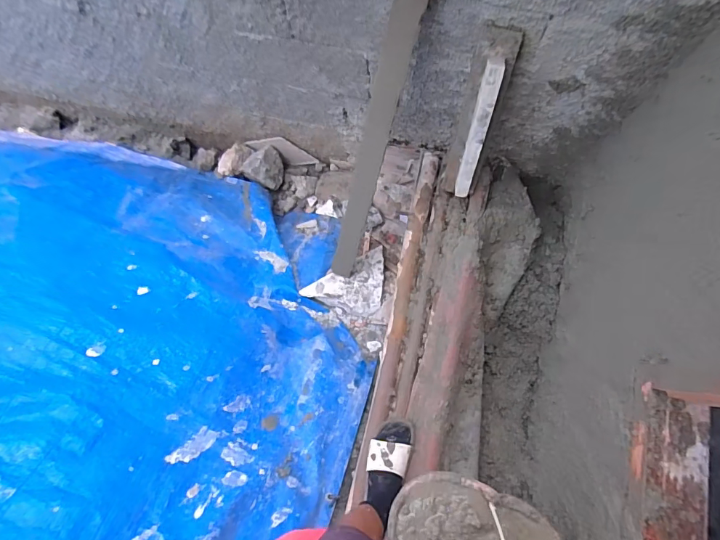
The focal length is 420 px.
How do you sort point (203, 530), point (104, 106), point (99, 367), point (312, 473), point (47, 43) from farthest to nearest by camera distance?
point (104, 106), point (47, 43), point (312, 473), point (99, 367), point (203, 530)

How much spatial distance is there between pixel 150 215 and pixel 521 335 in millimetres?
1272

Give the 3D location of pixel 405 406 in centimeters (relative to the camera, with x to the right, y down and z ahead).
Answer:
(12.6, 37.0, 114.8)

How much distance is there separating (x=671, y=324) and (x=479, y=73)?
659 mm

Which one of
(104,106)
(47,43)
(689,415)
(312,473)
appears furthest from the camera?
(104,106)

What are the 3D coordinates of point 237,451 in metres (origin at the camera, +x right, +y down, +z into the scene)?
(-0.313, 0.464, 1.104)

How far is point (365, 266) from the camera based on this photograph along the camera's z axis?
4.893 feet

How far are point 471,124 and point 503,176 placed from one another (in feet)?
1.004

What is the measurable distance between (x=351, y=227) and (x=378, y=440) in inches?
23.63

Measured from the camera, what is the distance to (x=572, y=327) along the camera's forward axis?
1119 mm

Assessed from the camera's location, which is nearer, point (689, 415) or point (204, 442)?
point (689, 415)

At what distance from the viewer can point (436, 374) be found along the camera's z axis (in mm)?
1141

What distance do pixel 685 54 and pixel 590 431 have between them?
2.675ft

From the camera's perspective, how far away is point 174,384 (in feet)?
3.634

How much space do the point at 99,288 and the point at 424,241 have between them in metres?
0.903

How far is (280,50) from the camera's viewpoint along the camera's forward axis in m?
1.138

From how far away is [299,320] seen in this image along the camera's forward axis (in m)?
1.456

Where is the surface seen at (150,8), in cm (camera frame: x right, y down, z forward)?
(-54.8, -68.9, 109.5)

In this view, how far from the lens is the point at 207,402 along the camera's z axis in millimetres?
1132

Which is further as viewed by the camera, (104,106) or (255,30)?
(104,106)

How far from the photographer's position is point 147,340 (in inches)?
44.67

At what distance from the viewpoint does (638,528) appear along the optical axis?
0.717 metres

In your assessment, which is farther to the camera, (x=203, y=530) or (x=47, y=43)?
(x=47, y=43)
